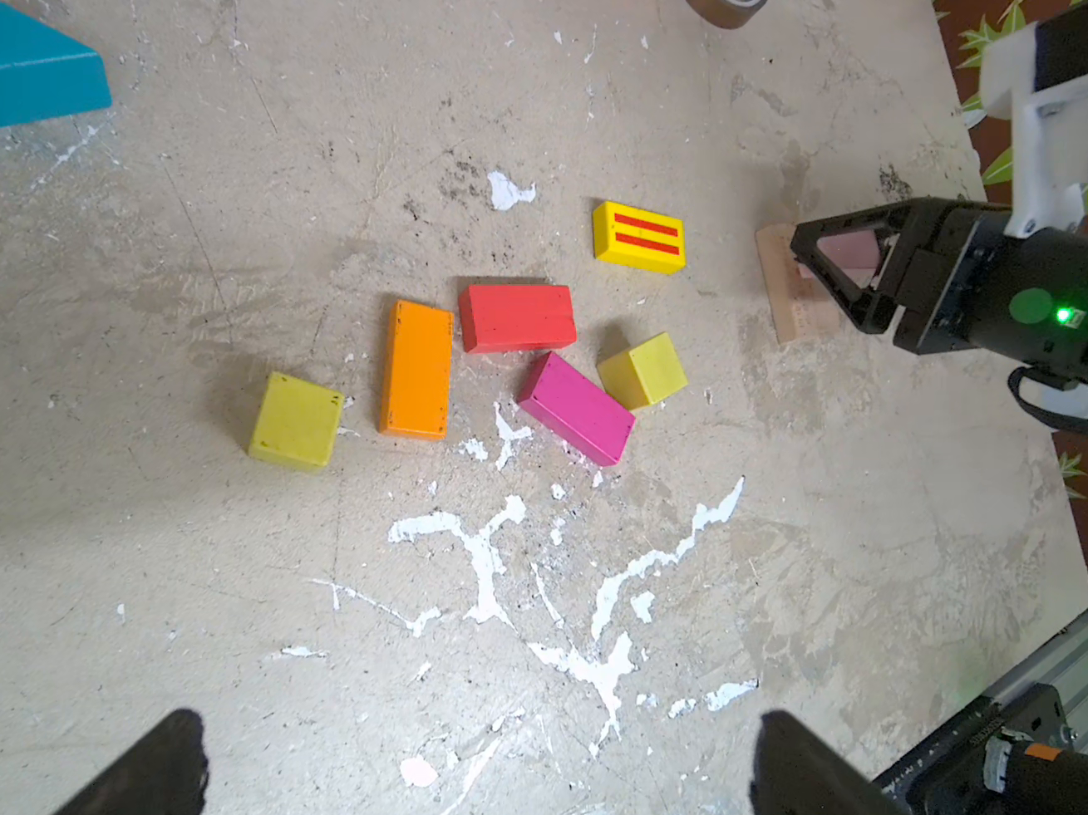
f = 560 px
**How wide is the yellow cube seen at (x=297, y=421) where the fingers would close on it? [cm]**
Approx. 3.0 centimeters

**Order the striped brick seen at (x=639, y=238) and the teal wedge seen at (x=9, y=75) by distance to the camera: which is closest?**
The teal wedge

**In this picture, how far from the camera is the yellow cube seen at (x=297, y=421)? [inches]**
Approx. 8.6 inches

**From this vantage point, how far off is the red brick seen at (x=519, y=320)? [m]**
Approx. 0.283 meters

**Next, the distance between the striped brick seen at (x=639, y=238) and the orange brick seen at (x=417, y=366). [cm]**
Approx. 16.0 centimeters

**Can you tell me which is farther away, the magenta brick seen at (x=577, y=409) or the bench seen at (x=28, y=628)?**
The magenta brick

